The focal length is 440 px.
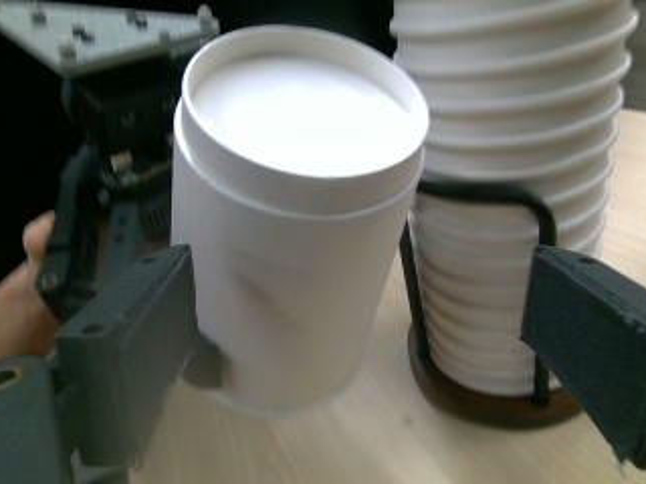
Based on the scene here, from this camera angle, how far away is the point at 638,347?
66 millimetres

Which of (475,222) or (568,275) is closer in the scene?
(568,275)

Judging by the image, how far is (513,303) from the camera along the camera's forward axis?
18.8 centimetres

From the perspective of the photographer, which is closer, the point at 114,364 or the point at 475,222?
the point at 114,364

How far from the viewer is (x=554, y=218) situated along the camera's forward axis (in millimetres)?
167

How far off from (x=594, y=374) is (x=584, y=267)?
0.020 m

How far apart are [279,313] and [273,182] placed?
1.72 inches

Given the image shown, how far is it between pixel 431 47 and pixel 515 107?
0.119ft

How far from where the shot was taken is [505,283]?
185 mm

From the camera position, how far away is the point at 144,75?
0.595ft

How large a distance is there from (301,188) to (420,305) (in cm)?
15.7

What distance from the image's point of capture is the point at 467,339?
0.210 meters

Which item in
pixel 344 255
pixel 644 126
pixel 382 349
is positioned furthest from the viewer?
pixel 644 126

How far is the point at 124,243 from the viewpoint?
0.169 m

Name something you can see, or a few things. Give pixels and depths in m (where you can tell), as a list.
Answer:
- black wire holder (544, 380)
- cup (297, 220): 0.101 m

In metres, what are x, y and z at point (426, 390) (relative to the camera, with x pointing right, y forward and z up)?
(0.059, 0.248, -0.084)

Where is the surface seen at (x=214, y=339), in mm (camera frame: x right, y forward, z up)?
(-34, 137, -31)

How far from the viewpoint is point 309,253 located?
11.0 centimetres
